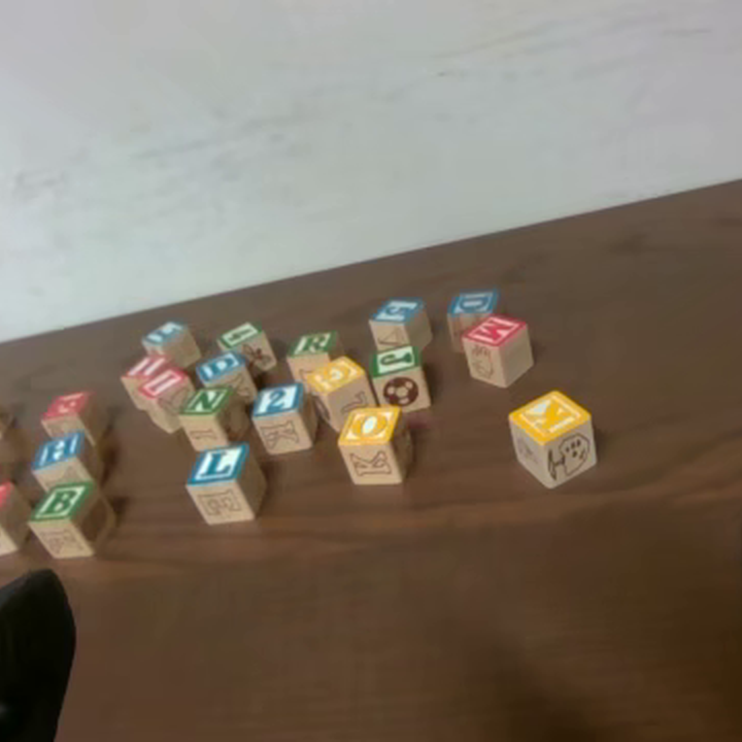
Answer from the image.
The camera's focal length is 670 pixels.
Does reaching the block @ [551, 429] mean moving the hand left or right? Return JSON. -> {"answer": "right"}
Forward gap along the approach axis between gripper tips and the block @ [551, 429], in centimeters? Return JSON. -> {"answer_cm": 20.9}
